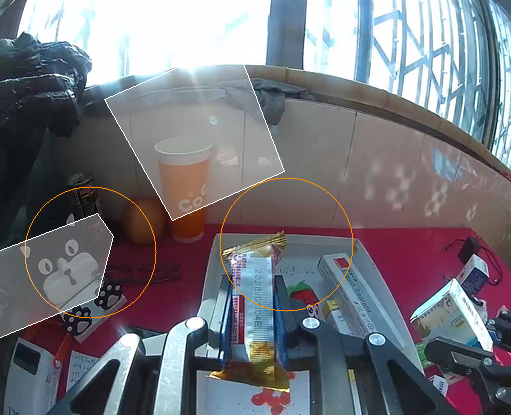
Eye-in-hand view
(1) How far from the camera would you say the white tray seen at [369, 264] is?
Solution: Roughly 12.4 inches
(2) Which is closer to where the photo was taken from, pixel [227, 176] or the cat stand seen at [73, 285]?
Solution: The cat stand seen at [73, 285]
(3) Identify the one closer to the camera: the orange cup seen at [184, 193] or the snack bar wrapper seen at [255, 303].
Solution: The snack bar wrapper
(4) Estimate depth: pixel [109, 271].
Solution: Roughly 10.9 inches
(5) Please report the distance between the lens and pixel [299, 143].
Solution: Roughly 14.4 inches
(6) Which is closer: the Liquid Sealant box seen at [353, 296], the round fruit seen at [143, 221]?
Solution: The Liquid Sealant box
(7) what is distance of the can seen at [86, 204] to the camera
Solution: Roughly 11.1 inches
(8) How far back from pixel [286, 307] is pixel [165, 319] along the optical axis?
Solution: Roughly 5.8 inches
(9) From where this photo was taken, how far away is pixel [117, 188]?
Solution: Roughly 14.3 inches
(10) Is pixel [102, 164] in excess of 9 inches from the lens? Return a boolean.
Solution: True
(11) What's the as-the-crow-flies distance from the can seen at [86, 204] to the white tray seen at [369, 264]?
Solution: Roughly 18.8 inches
